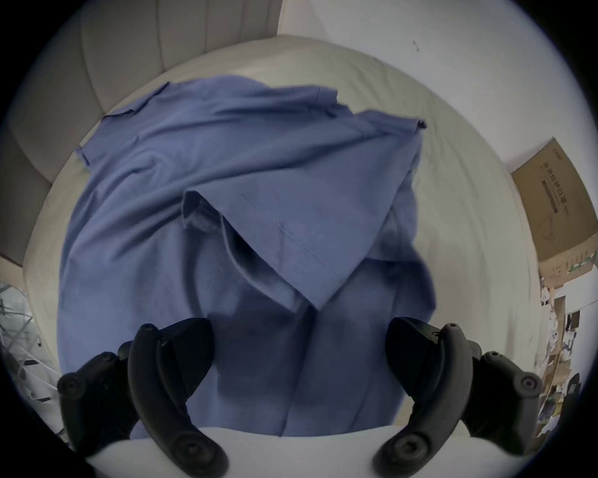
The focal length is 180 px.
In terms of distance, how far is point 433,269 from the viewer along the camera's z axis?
13.4 cm

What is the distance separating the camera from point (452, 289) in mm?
130

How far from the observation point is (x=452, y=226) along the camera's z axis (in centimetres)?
15.8

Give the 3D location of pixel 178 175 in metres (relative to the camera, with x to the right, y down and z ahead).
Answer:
(-0.093, -0.049, 0.113)

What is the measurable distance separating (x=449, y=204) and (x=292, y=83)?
0.273 meters

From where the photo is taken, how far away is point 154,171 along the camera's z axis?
0.369 ft

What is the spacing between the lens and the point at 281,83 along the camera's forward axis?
195 mm

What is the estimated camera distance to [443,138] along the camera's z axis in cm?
24.1

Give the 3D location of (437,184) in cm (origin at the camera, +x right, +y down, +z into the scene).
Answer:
(17.6, -6.9, 17.6)

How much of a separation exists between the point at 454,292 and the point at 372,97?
12.44 inches

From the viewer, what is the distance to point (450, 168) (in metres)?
0.204

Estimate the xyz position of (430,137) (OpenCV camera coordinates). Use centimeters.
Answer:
(22.6, -17.4, 22.1)

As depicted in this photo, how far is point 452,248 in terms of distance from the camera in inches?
5.78

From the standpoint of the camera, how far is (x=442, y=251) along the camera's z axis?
0.466 ft
